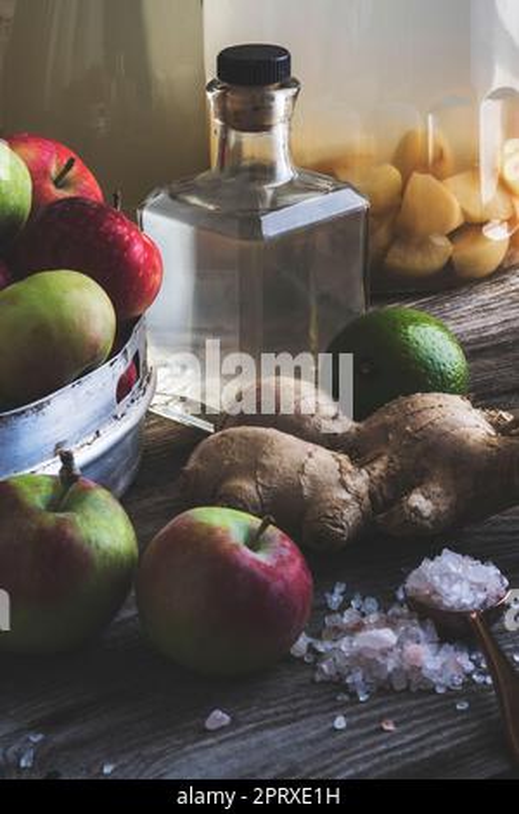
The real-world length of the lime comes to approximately 0.061 meters.
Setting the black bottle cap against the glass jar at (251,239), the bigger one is the glass jar.
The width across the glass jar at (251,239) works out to 0.109 meters.
